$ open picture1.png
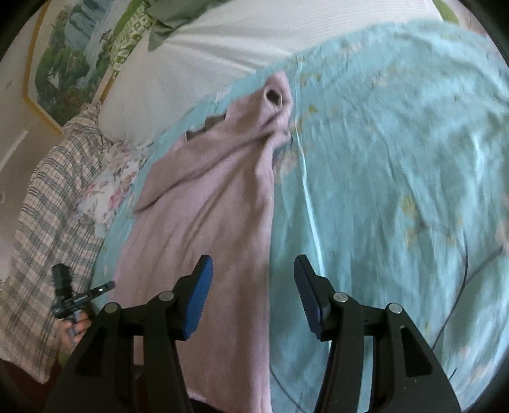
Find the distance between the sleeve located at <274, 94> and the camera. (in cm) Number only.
28.9
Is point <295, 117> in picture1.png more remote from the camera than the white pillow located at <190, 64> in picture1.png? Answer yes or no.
no
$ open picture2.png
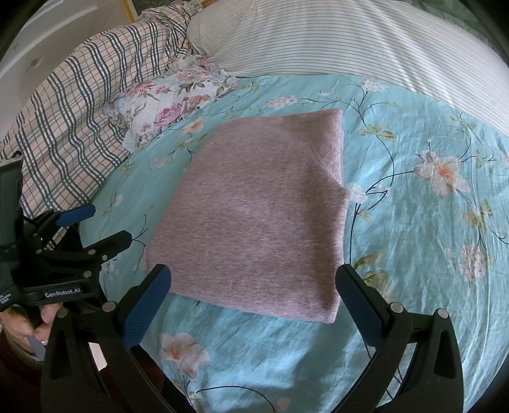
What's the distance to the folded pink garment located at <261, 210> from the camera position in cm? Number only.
21.2
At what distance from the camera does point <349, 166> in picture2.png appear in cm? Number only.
27.3
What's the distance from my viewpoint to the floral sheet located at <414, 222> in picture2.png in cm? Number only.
18.4
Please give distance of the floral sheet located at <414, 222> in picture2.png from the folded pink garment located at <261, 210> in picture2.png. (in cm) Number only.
19.4
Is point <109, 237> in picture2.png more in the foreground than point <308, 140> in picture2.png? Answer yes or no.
yes
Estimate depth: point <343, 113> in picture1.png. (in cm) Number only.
20.9
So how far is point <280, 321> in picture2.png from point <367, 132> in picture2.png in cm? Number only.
34.6
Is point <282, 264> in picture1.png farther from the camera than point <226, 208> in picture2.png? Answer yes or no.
no
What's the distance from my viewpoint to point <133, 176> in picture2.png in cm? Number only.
43.9
